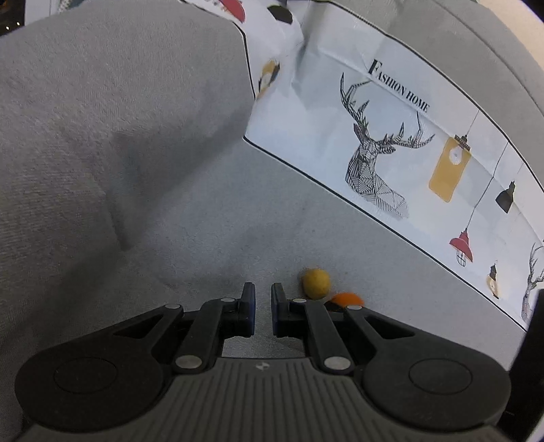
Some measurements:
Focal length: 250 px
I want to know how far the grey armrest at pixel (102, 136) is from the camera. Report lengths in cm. 9.7 cm
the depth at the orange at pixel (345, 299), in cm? 21.5 cm
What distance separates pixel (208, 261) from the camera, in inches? 8.5 in
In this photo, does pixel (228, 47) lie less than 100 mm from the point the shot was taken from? no
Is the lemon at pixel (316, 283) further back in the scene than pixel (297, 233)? no
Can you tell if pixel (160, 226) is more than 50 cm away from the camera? no
